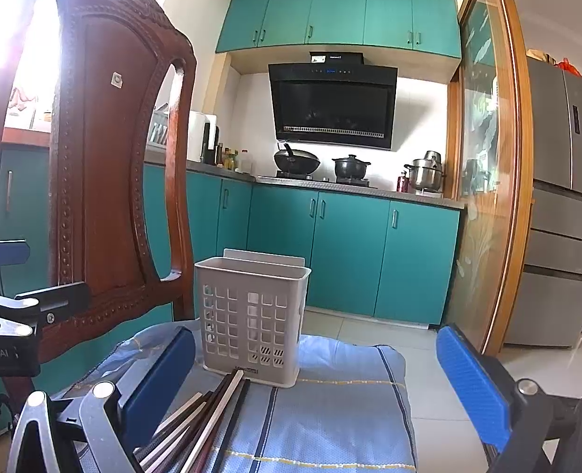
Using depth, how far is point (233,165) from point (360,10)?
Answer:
155 cm
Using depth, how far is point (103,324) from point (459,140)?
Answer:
213 cm
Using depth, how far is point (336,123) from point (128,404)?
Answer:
215 cm
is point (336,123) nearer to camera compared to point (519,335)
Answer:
Nope
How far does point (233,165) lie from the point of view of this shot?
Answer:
222 cm
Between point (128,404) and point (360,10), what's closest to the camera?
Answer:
Point (128,404)
